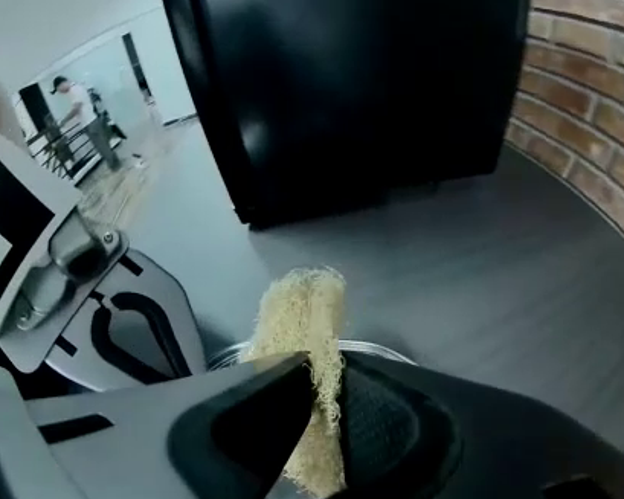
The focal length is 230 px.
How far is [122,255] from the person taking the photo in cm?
12.1

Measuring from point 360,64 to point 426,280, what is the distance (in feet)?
0.723

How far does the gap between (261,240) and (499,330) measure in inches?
10.81

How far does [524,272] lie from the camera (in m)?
0.201

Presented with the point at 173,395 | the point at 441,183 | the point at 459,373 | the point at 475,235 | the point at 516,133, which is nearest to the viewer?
the point at 173,395

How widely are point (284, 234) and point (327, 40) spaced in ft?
0.699

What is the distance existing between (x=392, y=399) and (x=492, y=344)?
0.547 ft

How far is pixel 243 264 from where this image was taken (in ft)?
0.858

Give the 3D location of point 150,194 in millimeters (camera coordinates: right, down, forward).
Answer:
(-327, -106, 407)

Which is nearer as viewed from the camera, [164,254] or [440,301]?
[440,301]

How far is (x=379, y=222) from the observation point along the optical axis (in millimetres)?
282

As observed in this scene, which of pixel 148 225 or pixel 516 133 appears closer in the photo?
pixel 148 225

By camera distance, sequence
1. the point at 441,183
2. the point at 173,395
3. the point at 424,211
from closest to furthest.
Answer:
the point at 173,395
the point at 424,211
the point at 441,183

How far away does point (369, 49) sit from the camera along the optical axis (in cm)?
16.4

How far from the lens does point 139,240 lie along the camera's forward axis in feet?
1.035

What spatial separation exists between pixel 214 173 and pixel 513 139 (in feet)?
2.167

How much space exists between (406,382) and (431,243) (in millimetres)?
215

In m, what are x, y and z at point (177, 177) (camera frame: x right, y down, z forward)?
(-0.281, -0.146, 0.432)

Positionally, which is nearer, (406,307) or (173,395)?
(173,395)

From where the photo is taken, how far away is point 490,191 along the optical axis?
29.7 centimetres

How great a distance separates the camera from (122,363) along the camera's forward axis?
11.2 centimetres

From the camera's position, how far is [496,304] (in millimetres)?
187

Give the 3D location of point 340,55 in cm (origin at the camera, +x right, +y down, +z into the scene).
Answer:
(2.5, -17.4, 16.7)
